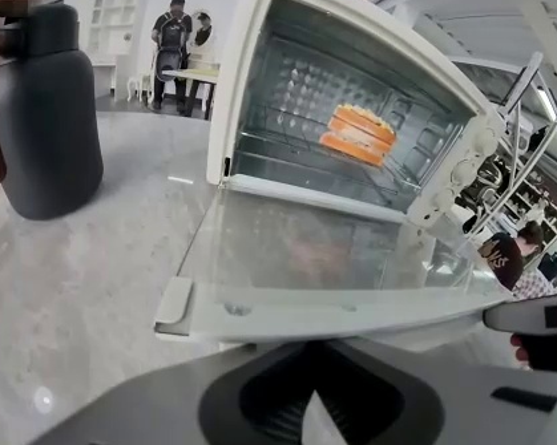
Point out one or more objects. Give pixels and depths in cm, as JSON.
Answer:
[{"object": "door", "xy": [323, 257], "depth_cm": 23.4}]

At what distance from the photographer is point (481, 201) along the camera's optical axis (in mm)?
934

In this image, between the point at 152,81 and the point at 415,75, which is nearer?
the point at 415,75

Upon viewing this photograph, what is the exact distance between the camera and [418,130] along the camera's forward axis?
31.1cm

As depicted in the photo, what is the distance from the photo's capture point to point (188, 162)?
327 millimetres

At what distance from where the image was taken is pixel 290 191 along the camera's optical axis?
0.912 ft

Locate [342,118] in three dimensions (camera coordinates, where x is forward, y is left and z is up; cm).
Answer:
(26.0, -8.7, 15.1)

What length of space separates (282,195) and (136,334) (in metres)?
0.23

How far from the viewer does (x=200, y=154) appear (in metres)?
0.36

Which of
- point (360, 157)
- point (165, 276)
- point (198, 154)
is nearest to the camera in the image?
point (165, 276)

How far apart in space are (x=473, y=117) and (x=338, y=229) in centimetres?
27.9

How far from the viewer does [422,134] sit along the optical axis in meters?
0.30

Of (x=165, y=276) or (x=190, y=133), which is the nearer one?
(x=165, y=276)

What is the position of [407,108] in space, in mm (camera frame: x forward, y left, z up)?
(339, -264, 251)

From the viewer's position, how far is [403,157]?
0.34 metres

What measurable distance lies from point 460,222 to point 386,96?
1630 millimetres

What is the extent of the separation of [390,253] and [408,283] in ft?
0.19

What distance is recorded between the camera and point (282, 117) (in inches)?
16.72
